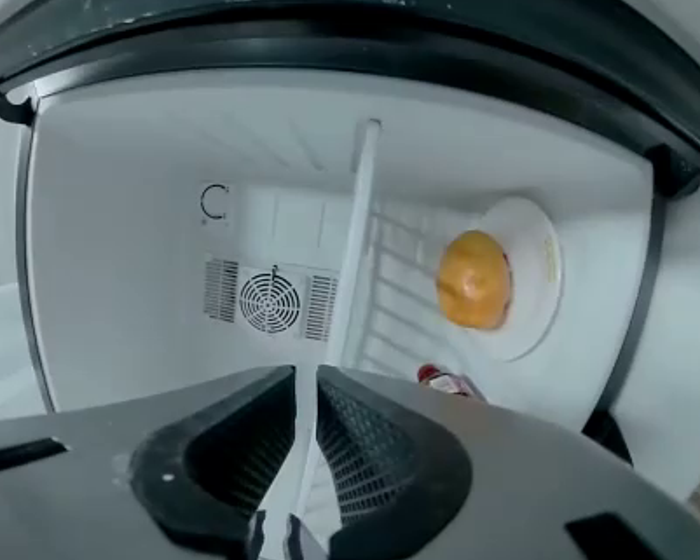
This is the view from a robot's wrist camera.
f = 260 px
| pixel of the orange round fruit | 475,280 |
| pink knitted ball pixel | Not in view. |
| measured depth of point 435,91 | 9.5 cm. |
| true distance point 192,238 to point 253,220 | 9.3 cm. |
